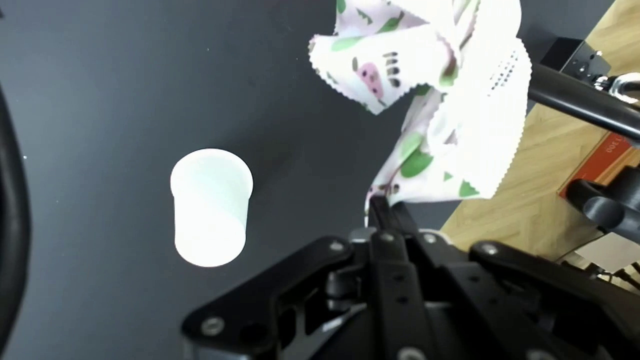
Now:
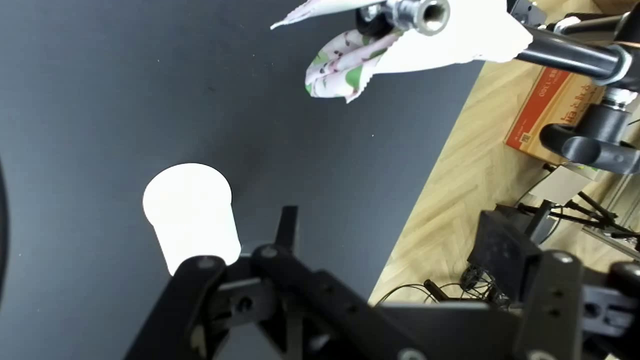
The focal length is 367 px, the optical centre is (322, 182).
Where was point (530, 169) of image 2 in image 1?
[582, 226]
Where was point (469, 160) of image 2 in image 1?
[515, 203]
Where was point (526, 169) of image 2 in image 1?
[577, 226]
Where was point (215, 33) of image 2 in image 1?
[264, 33]
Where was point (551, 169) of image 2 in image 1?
[605, 231]
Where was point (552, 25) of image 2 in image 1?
[613, 78]
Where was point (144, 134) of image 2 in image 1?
[183, 115]
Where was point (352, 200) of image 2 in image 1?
hidden
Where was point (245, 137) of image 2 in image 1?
[276, 135]
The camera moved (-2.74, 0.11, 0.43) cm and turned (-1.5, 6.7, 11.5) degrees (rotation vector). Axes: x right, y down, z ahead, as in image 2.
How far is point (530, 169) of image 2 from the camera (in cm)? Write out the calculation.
Same point in image 1: (582, 226)
Lens distortion: small
Corrected for the turn = (582, 226) rotated by (1.5, -6.7, -11.5) degrees = (525, 169)
Parallax in x = 525 - 530 = -5 px, too small to triangulate
Depth by eye ≈ 186.3 cm
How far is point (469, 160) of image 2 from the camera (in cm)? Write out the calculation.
Same point in image 1: (515, 203)
Lens distortion: small
Corrected for the turn = (515, 203) rotated by (1.5, -6.7, -11.5) degrees = (463, 160)
Parallax in x = 463 - 469 = -6 px, too small to triangulate
Depth by eye ≈ 164.9 cm
